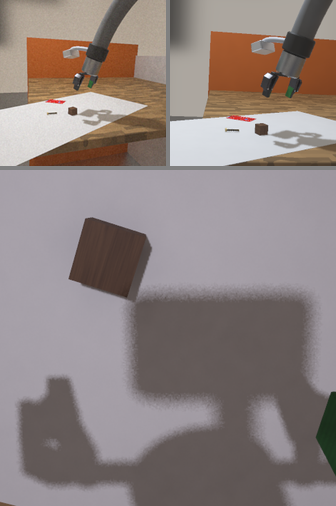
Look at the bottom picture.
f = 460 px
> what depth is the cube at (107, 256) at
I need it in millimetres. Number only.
180
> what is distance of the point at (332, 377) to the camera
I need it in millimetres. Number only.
226
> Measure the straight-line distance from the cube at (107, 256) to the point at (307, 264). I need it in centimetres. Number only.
9.0
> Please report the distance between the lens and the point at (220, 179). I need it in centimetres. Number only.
19.9
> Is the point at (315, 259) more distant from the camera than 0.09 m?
Yes.
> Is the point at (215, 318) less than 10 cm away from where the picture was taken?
No.
